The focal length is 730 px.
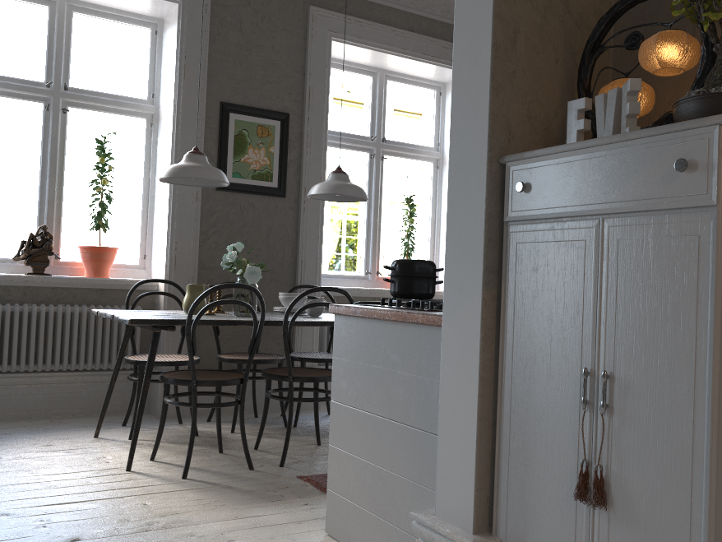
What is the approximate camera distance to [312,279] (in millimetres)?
5398

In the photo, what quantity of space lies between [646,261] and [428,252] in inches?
194

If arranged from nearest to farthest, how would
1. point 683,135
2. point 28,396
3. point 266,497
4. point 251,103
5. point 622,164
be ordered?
point 683,135, point 622,164, point 266,497, point 28,396, point 251,103

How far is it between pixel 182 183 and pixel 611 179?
3.02 metres

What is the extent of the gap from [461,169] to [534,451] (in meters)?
0.78

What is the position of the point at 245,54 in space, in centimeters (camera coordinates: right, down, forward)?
(-81, -153, 516)

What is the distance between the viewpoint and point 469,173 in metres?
1.99

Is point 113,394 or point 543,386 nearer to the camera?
point 543,386

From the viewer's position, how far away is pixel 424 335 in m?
2.23

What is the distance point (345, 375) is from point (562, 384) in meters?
1.07

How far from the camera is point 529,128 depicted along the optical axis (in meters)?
2.00

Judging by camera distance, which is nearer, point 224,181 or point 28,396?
point 224,181

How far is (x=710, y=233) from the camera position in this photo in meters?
1.40

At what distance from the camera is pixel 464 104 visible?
2.03 m

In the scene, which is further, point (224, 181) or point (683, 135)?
point (224, 181)

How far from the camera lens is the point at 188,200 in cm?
493

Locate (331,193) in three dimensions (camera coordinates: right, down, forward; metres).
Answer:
(-0.17, -0.45, 4.29)

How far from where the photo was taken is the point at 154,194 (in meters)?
5.21

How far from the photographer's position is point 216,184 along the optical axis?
4.18m

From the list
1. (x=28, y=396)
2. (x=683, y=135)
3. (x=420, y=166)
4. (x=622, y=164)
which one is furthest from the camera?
(x=420, y=166)

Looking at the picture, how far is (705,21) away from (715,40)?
0.05 m

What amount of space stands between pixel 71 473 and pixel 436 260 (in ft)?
12.4

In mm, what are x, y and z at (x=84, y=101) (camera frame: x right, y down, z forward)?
(-1870, -1146, 4972)
